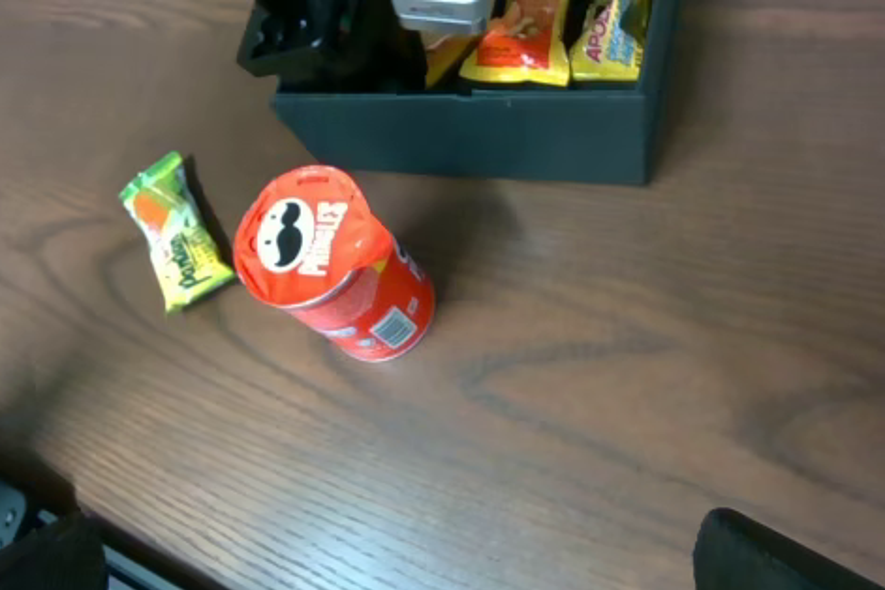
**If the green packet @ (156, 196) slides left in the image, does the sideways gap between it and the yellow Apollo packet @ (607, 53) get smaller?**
no

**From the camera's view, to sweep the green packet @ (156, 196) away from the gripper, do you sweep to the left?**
yes

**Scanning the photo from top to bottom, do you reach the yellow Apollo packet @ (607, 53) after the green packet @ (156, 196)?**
no

